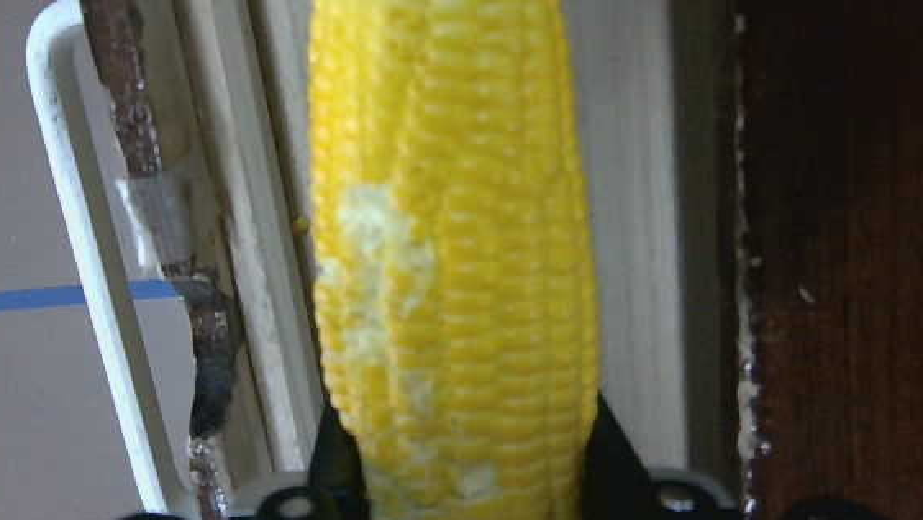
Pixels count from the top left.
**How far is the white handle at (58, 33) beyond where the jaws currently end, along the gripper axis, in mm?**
The white handle at (58, 33): 45 mm.

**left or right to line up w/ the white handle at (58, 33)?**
The white handle at (58, 33)? left.

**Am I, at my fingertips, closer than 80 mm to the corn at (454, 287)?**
yes

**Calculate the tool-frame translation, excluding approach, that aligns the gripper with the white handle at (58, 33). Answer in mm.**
The gripper should go 102 mm left and 86 mm up.

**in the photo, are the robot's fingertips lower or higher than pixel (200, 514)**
The robot's fingertips are higher in the photo.

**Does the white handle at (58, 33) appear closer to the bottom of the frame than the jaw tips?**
No.

